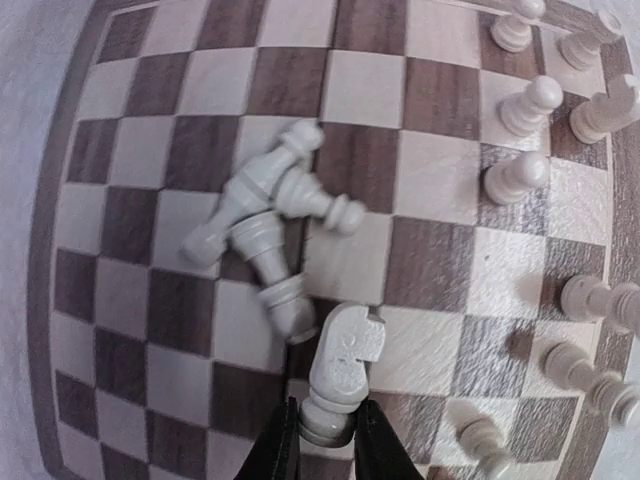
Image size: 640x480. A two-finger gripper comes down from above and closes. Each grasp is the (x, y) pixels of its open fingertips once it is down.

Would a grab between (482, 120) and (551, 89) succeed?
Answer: Yes

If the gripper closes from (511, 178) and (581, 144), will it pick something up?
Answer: No

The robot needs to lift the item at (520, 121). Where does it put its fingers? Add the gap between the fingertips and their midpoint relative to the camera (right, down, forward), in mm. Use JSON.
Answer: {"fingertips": [[506, 80], [538, 146]], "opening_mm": 27, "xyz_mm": [72, -46, 107]}

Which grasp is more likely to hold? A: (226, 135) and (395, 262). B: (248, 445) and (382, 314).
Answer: A

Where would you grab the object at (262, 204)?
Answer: [[230, 321], [369, 164]]

